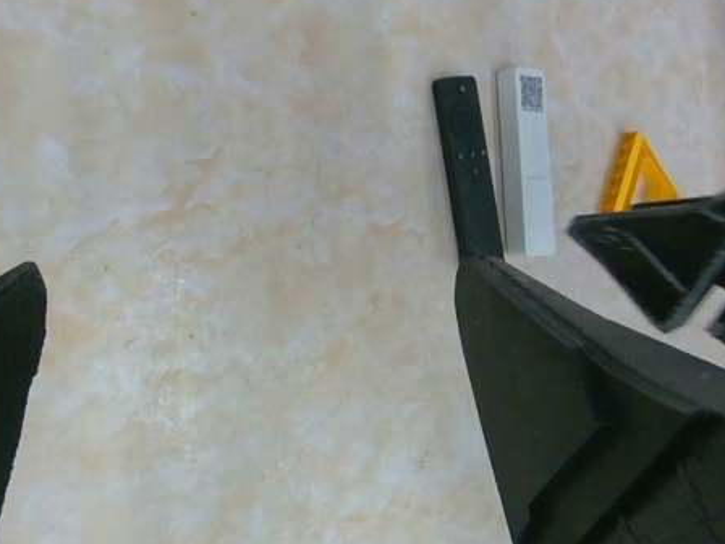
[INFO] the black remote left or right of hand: Right
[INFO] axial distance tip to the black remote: 32 cm
